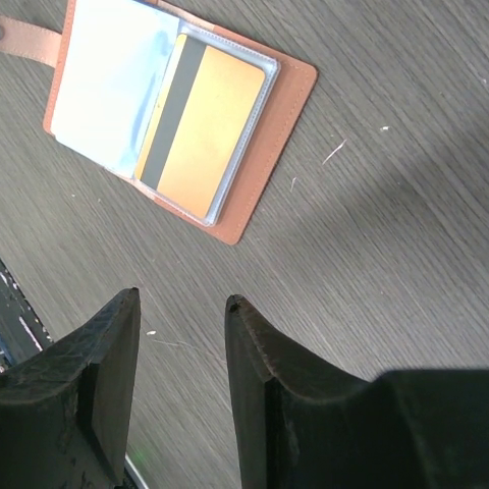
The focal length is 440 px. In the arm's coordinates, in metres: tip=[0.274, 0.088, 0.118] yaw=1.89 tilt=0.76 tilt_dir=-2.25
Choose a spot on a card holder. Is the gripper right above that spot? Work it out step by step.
Card holder: at (222, 221)
Spot straight below the gripper: (275, 238)
Offset right in the picture: about -0.031 m
Offset up in the picture: about 0.007 m
Picture right, in the arm's axes = (cos(yaw), sin(yaw)) = (cos(1.89), sin(1.89)) = (-0.314, 0.949)
Picture up, in the arm's axes = (-sin(yaw), cos(yaw)) = (-0.949, -0.314)
Move = offset right * picture right + offset up * picture up = -0.031 * (-0.314, 0.949) + 0.007 * (-0.949, -0.314) = (0.003, -0.032) m
New position = tip + move = (0.274, 0.088) + (0.003, -0.032) = (0.277, 0.056) m
Distance to move = sqrt(0.003^2 + (-0.032)^2) = 0.032 m
Lined up (within 0.02 m)? 0.032 >= 0.02, so no
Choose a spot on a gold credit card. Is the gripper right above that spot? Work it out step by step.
Gold credit card: at (211, 86)
Spot straight below the gripper: (275, 238)
Offset right in the picture: about -0.034 m
Offset up in the picture: about 0.080 m
Picture right, in the arm's axes = (cos(yaw), sin(yaw)) = (cos(1.89), sin(1.89)) = (-0.314, 0.949)
Picture up, in the arm's axes = (-sin(yaw), cos(yaw)) = (-0.949, -0.314)
Move = offset right * picture right + offset up * picture up = -0.034 * (-0.314, 0.949) + 0.080 * (-0.949, -0.314) = (-0.065, -0.057) m
New position = tip + move = (0.274, 0.088) + (-0.065, -0.057) = (0.209, 0.031) m
Distance to move = sqrt((-0.065)^2 + (-0.057)^2) = 0.086 m
Lined up (within 0.02 m)? 0.086 >= 0.02, so no
